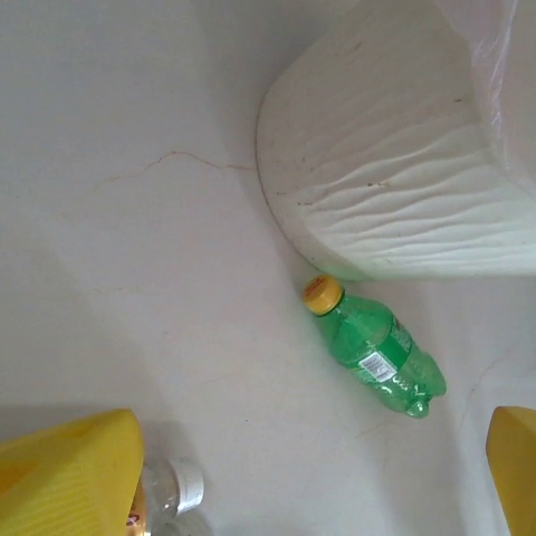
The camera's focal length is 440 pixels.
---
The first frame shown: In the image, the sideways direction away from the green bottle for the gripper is left.
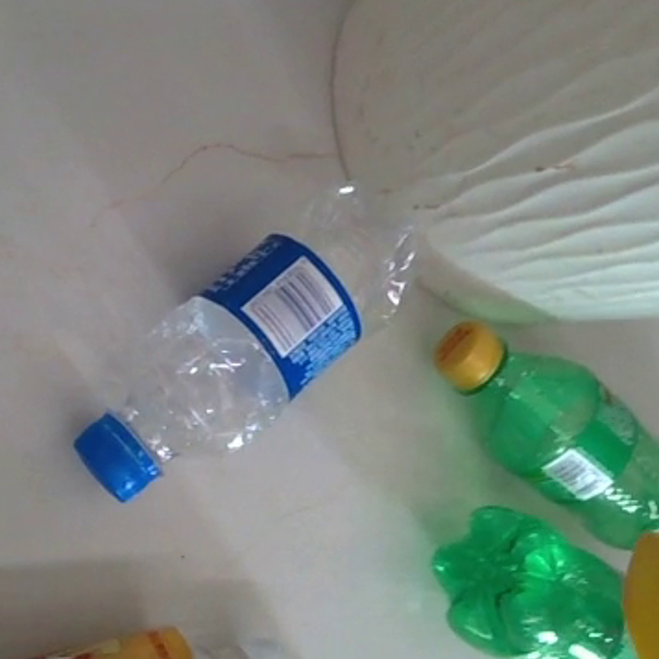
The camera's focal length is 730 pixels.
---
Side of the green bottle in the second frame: right.
